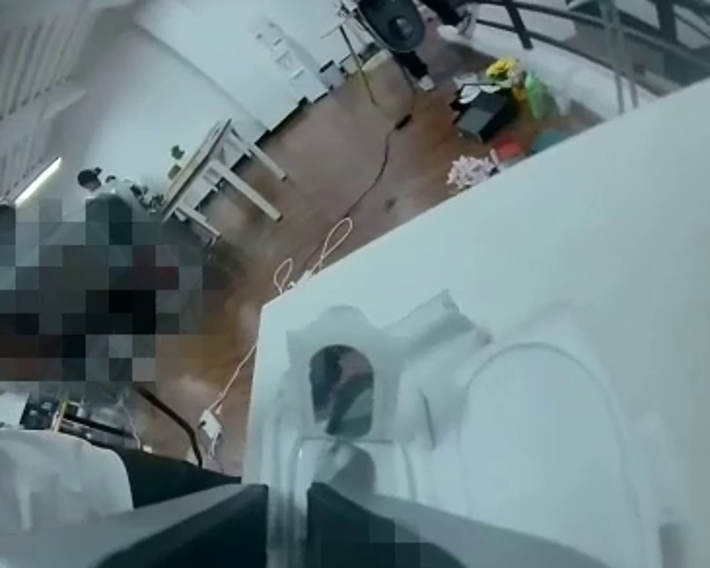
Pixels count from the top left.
[request] For the log: distance between the surface at 423,185 and the surface at 510,106? No need to be exact. Answer in a sentence.
[reply] It comes to 0.7 meters.
[request] How much distance separates the camera from the surface at 458,117? No need to be exact. Tell me briefly.
[reply] Roughly 1.7 meters from the viewpoint.
[request] The surface at 510,106: less than 2.2 meters from camera? Reply YES or NO.
[reply] YES
[request] depth from camera for the surface at 388,226
No need to be exact. Answer in a sentence.
[reply] It's roughly 1.6 meters from the lens.
